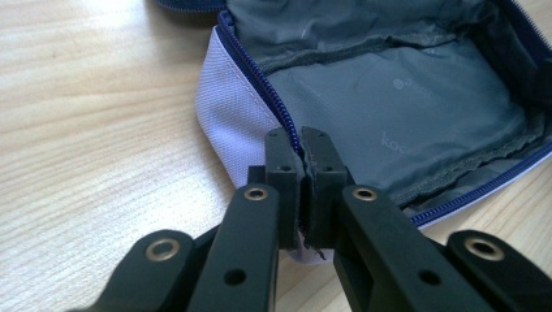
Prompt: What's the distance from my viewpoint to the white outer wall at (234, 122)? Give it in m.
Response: 0.115 m

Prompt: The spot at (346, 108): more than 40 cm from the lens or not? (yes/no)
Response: no

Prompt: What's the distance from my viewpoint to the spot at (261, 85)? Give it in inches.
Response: 4.1 in

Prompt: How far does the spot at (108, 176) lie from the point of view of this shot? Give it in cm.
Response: 12.0 cm

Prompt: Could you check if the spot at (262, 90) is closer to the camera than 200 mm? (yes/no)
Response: yes

